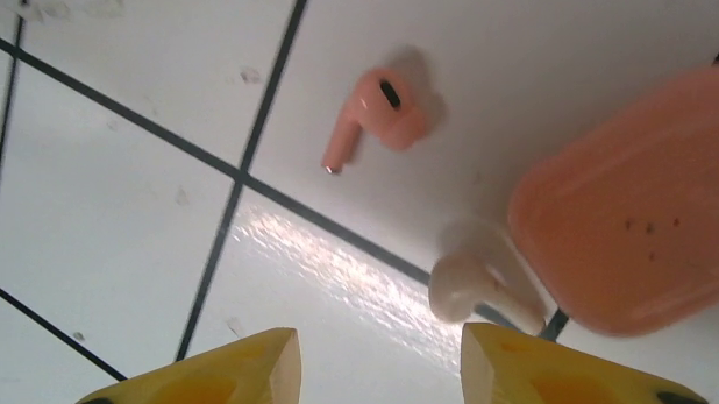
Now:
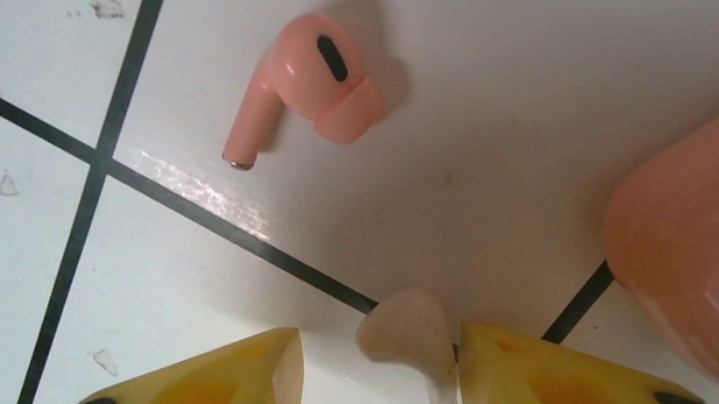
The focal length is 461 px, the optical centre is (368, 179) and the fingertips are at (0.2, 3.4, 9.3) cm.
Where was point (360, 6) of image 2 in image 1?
[409, 61]
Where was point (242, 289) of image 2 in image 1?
[333, 265]
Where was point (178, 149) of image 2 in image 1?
[292, 166]
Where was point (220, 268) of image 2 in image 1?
[318, 250]
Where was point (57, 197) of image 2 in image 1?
[211, 203]
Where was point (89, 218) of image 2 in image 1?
[230, 217]
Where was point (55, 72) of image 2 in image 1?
[216, 119]
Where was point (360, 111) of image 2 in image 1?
[410, 128]
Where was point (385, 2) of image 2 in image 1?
[427, 58]
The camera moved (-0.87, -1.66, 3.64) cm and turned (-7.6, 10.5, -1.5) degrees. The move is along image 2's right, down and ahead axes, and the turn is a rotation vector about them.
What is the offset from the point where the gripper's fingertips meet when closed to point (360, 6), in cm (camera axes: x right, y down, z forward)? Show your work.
Same point in image 1: (409, 61)
Lens distortion: small
Without the rotation = (409, 61) rotated by (7.6, -10.5, 1.5) degrees = (328, -7)
Parallax in x = 328 - 360 = -32 px
Pixels from centre = 328 - 368 = -40 px
Depth = (focal length * move right - pixels from centre * move ahead) / parallax = (461 * (-0.87) - (-40) * 3.64) / (-32) = (-401.07 - (-145.6)) / (-32) = -255.47 / (-32) = 8.0 cm
Right of the camera = (x - centre x) * depth / focal length = (360 - 368) * 8.0 / 461 = -0.1 cm
Down from the camera = (y - centre y) * depth / focal length = (6 - 179) * 8.0 / 461 = -3.0 cm
From the fingertips = (right, down, depth) - fingertips = (-0.1, -3.0, 8.0) - (0.2, 3.4, 9.3) = (-0.3, -6.4, -1.3) cm
Would the fingertips close on that exact spot? no
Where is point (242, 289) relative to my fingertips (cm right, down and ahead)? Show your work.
Same point in image 1: (333, 265)
Lens distortion: small
Without the rotation = (333, 265) rotated by (7.6, -10.5, 1.5) degrees = (245, 202)
Parallax in y = 202 - 289 = -87 px
Pixels from centre = 202 - 179 = 23 px
Depth = (focal length * move down - pixels from centre * move ahead) / parallax = (461 * (-1.66) - 23 * 3.64) / (-87) = (-765.26 - 83.72) / (-87) = -848.98 / (-87) = 9.8 cm
Right of the camera = (x - centre x) * depth / focal length = (242 - 368) * 9.8 / 461 = -2.7 cm
Down from the camera = (y - centre y) * depth / focal length = (289 - 179) * 9.8 / 461 = 2.3 cm
From the fingertips = (right, down, depth) - fingertips = (-2.7, 2.3, 9.8) - (0.2, 3.4, 9.3) = (-2.9, -1.1, 0.5) cm
Would the fingertips close on that exact spot? maybe
